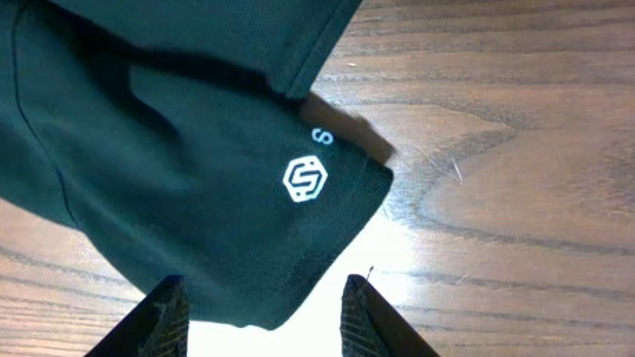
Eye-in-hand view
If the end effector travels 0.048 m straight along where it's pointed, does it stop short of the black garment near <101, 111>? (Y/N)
Y
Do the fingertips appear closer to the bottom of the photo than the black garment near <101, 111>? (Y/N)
Y.
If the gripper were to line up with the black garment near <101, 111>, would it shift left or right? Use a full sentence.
Compared with the jaws, the black garment near <101, 111> is off to the left.
